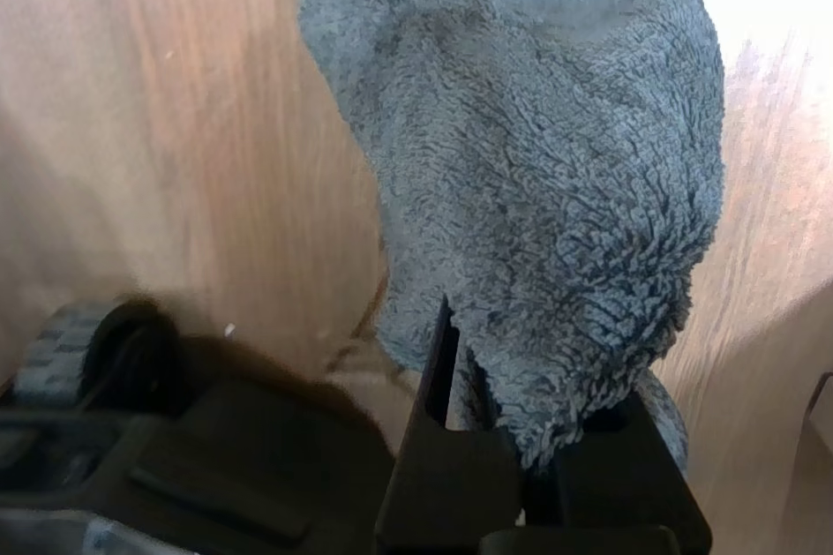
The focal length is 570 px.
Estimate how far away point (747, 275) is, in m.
0.50
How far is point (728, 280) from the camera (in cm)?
50.3
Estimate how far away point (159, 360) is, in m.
0.51
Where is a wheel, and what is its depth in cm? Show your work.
Pixel: (103, 348)
Edge pixels: (24, 356), (178, 352)
Size in pixels = √((178 - 24)² + (356 - 352)²) = 154 px
Physical size ≈ 12.5 cm
Depth = focal length · physical size / size in pixels = 570 · 12.5 / 154 = 46.3 cm
